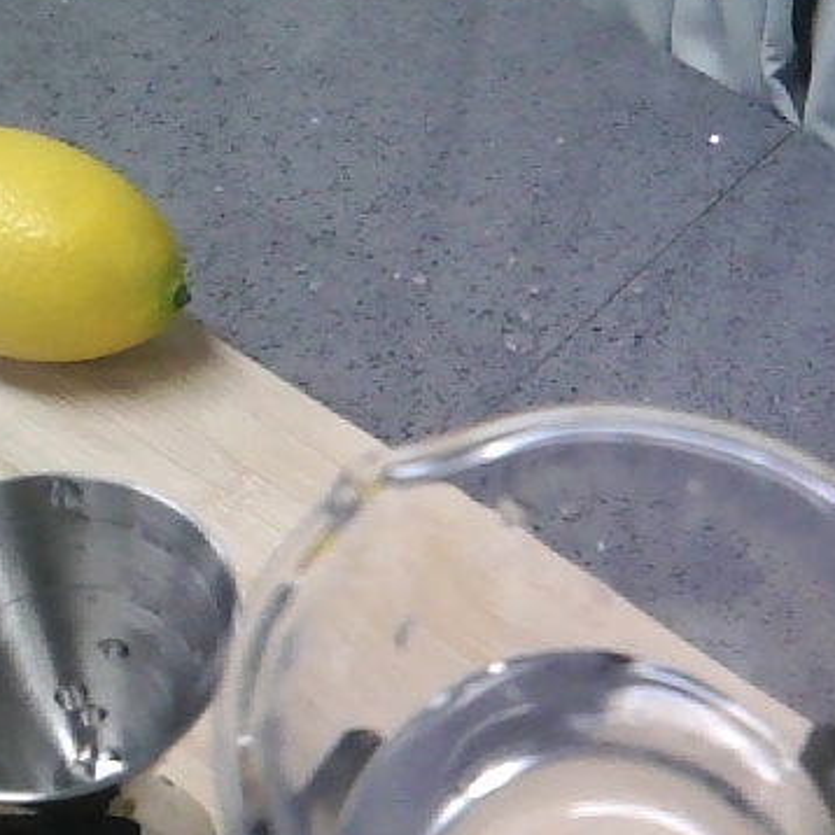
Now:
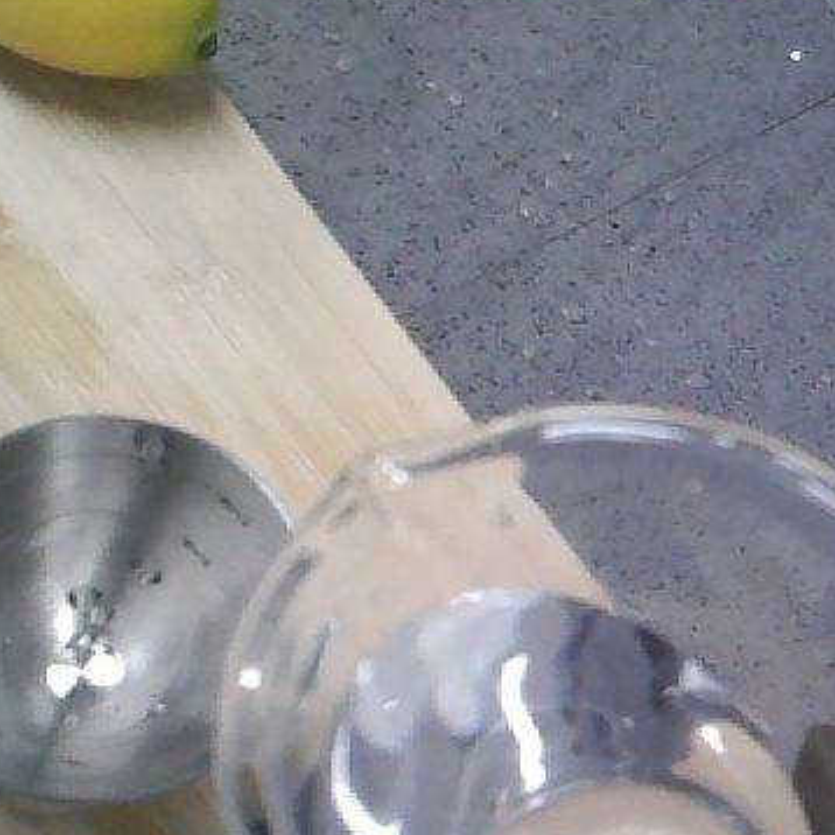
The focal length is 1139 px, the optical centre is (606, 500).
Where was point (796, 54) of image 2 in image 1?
[715, 138]
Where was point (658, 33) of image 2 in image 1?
[583, 166]
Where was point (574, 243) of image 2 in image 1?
[565, 356]
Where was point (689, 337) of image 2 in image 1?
[699, 397]
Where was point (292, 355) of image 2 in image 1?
hidden
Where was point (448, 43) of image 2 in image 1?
[401, 239]
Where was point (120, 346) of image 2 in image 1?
hidden
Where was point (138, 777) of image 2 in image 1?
moved
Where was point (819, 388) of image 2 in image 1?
out of view
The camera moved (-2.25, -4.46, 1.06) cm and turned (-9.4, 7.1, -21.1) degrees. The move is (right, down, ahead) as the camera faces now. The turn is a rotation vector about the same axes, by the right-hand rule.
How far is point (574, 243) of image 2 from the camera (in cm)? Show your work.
Match in image 1: (565, 356)
Lens distortion: small
Corrected for the turn = (565, 356) rotated by (9.4, -7.1, 21.1) degrees = (514, 130)
Parallax in y = 130 - 243 = -113 px
Pixels from centre = 130 - 500 = -370 px
Depth = (focal length * move down - pixels from centre * move ahead) / parallax = (1139 * (-4.46) - (-370) * 1.06) / (-113) = (-5079.94 - (-392.2)) / (-113) = -4687.74 / (-113) = 41.5 cm
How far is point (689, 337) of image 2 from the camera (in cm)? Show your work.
Match in image 1: (699, 397)
Lens distortion: small
Corrected for the turn = (699, 397) rotated by (9.4, -7.1, 21.1) degrees = (627, 225)
Parallax in y = 225 - 337 = -112 px
Pixels from centre = 225 - 500 = -275 px
Depth = (focal length * move down - pixels from centre * move ahead) / parallax = (1139 * (-4.46) - (-275) * 1.06) / (-112) = (-5079.94 - (-291.5)) / (-112) = -4788.44 / (-112) = 42.8 cm
